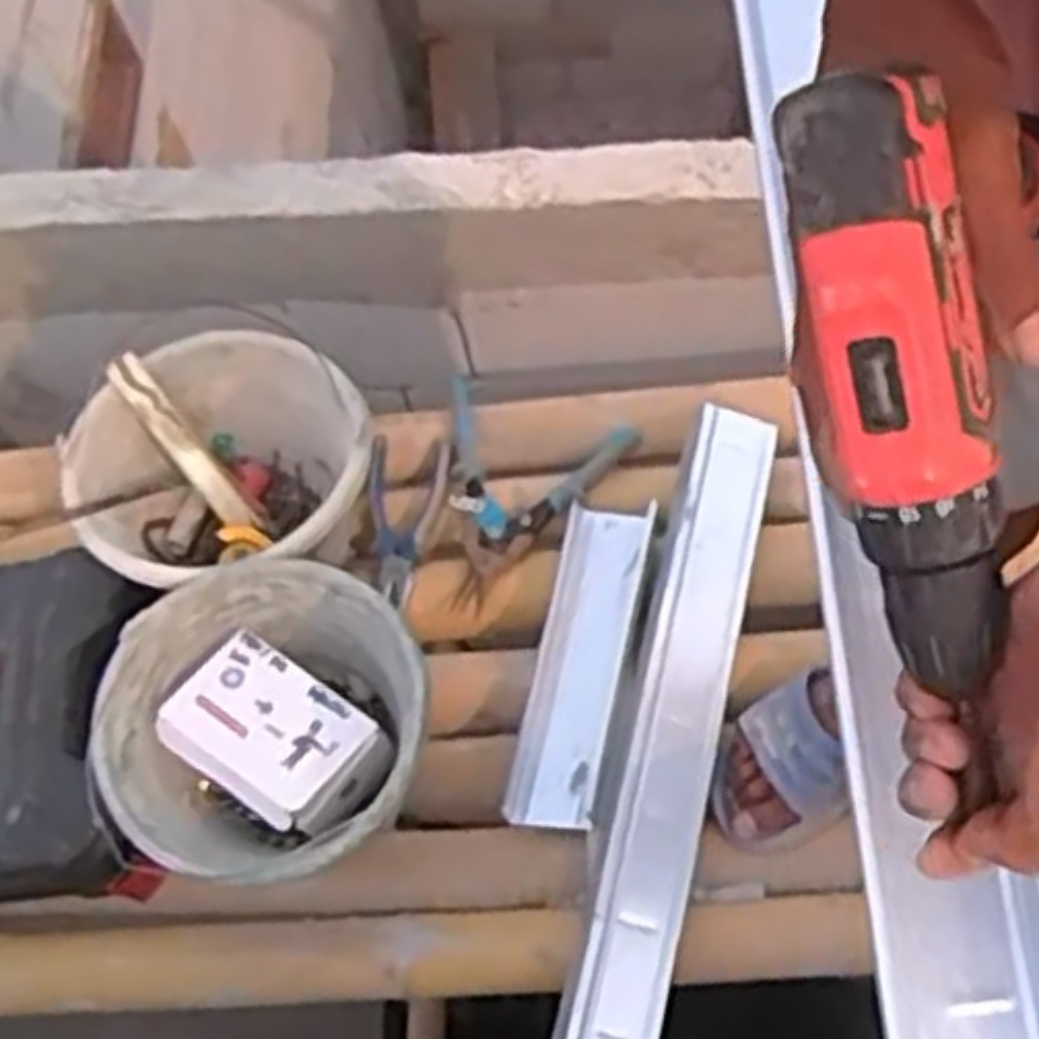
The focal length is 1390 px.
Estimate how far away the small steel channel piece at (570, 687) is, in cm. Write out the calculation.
Edge pixels: (615, 512), (543, 829)
Actual size ≈ 28.9 cm
Size in the image = √((615 − 543)² + (829 − 512)²) = 325 px
Distance from the camera = focal length × actual size ÷ size in the image = 1390 × 28.9 ÷ 325 = 123.6 cm
